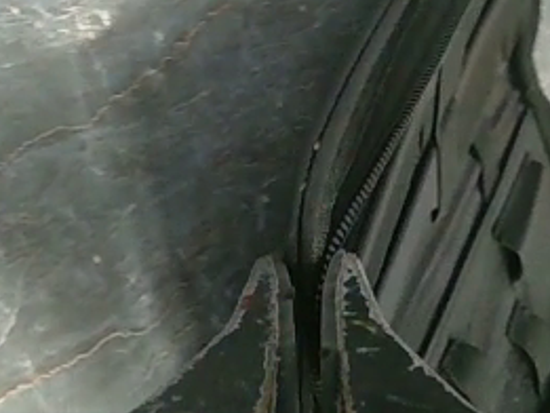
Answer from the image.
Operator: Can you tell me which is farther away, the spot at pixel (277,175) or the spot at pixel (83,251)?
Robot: spot at pixel (277,175)
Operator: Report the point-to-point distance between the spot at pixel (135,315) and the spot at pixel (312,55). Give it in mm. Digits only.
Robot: 94
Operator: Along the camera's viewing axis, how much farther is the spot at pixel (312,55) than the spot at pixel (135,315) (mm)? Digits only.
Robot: 41
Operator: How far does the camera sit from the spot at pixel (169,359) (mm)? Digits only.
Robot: 213
